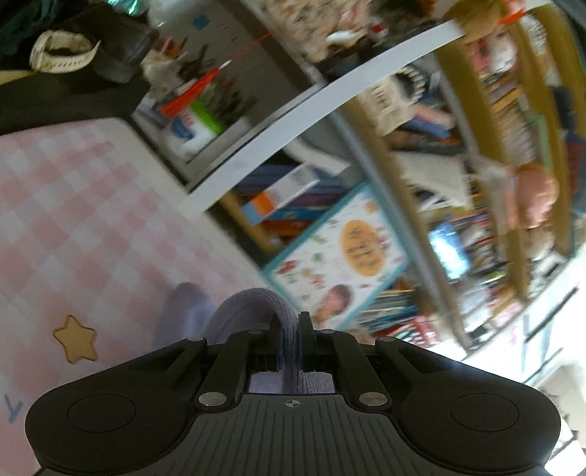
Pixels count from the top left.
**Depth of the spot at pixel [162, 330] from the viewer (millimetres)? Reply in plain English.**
The estimated depth of the spot at pixel [162, 330] from the camera is 209 mm.

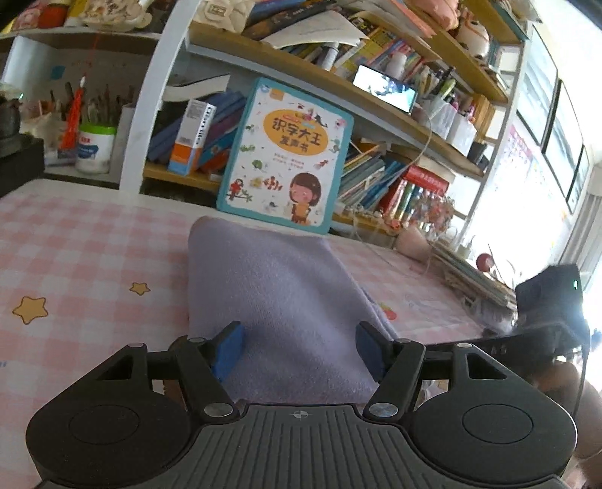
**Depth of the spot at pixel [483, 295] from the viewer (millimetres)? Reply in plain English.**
The estimated depth of the spot at pixel [483, 295] from the camera is 506 mm.

